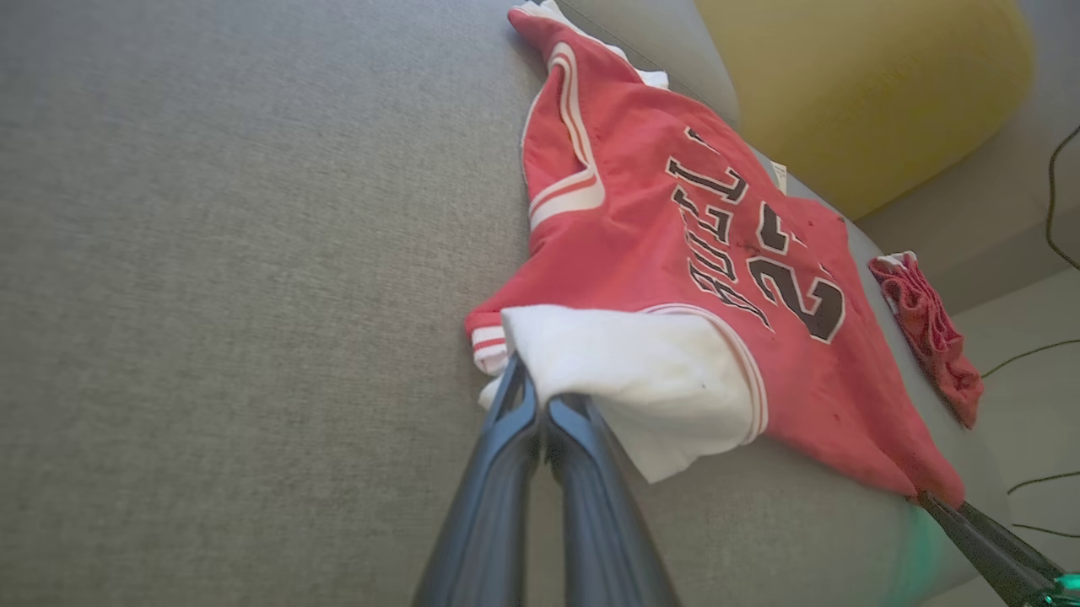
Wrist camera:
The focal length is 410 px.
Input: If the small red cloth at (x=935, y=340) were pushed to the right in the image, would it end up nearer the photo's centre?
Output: no
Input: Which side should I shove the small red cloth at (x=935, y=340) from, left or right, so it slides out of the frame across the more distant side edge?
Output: right
